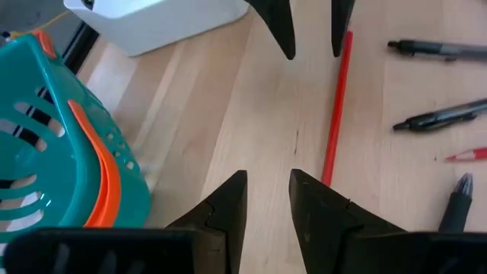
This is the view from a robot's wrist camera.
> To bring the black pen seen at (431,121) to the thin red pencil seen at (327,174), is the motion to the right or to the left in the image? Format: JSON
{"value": "left"}
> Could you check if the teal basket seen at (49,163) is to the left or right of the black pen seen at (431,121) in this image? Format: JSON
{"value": "left"}
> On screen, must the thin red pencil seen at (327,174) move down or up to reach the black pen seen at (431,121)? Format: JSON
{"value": "up"}
